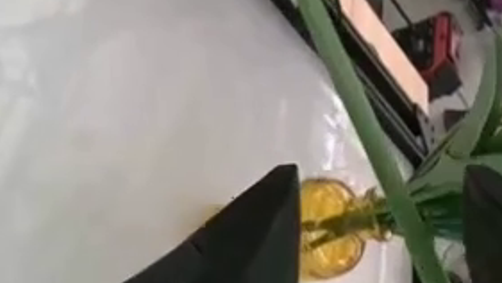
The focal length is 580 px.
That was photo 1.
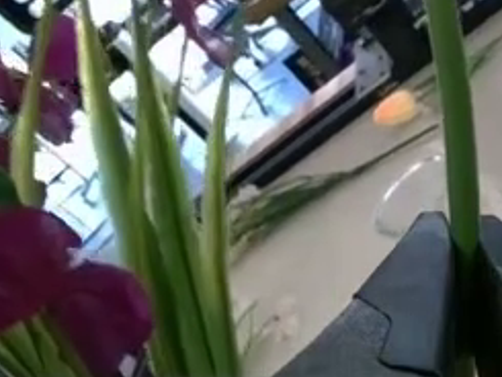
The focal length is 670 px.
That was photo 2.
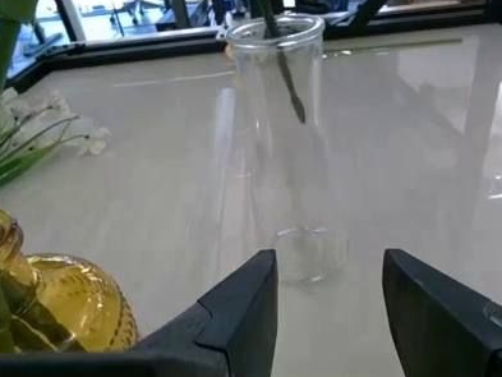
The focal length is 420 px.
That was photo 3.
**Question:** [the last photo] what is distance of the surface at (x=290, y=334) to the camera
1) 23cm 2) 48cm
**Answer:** 1

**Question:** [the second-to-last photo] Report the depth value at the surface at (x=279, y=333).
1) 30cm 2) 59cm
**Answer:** 2

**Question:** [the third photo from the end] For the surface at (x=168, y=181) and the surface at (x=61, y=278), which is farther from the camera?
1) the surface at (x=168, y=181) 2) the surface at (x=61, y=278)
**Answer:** 1

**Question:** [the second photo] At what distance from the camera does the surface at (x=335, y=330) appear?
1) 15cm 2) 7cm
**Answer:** 2

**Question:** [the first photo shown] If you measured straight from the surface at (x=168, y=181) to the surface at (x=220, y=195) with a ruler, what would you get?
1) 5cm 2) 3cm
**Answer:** 1

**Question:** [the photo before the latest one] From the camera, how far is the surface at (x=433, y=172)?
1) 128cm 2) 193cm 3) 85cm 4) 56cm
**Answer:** 4

